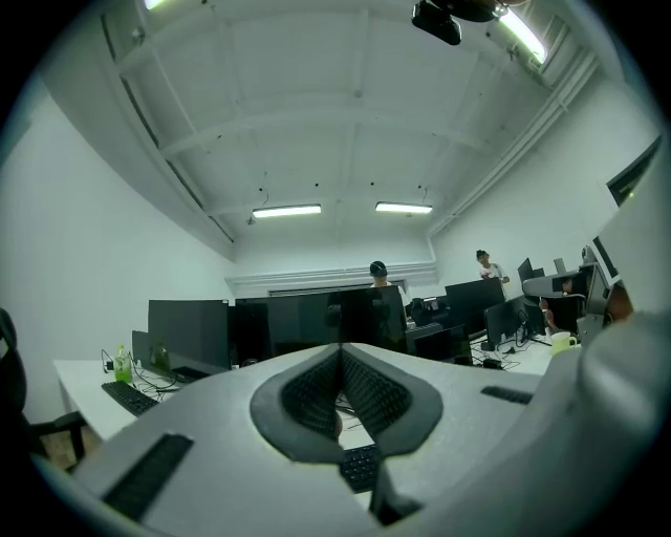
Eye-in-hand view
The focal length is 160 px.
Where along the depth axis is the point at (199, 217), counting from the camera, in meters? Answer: About 2.556 m
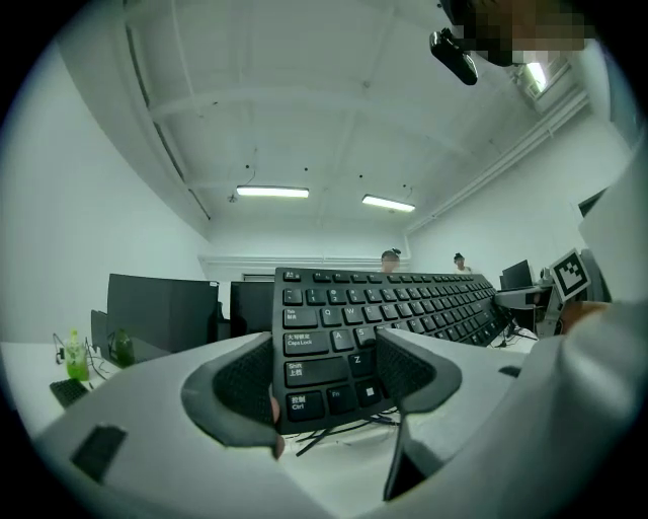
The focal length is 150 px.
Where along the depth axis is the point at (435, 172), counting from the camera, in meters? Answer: About 2.579 m
